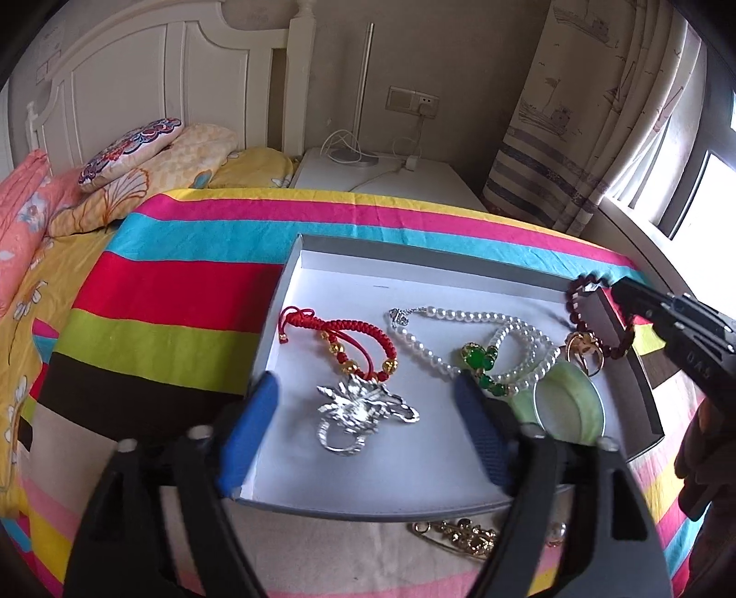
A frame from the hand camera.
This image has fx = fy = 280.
> Give me the range from the camera to the silver pendant at (363, 407).
A: 3.6 centimetres
B: 13.8 centimetres
C: 27.0 centimetres
D: 7.1 centimetres
B
> Straight-line distance, the shallow grey box at (321, 244) to point (304, 331)?
A: 3.9 centimetres
B: 6.6 centimetres
B
> Point (558, 374) and point (497, 410): which of them is farther from the lens?
A: point (497, 410)
B: point (558, 374)
B
> is point (496, 409) nearer to camera compared to the shallow grey box at (321, 244)
A: No
B: Yes
B
> Please give distance of point (497, 410) from the silver pendant at (363, 407).
A: 7.4 centimetres
B: 30.2 centimetres
C: 15.0 centimetres
D: 60.8 centimetres
A
> Please report the distance between the lens and point (474, 246).
A: 27.4 centimetres
B: 17.5 centimetres
A
> What is the distance between the camera and point (425, 319)?
A: 19.2 centimetres
B: 11.8 centimetres
C: 7.2 centimetres
A
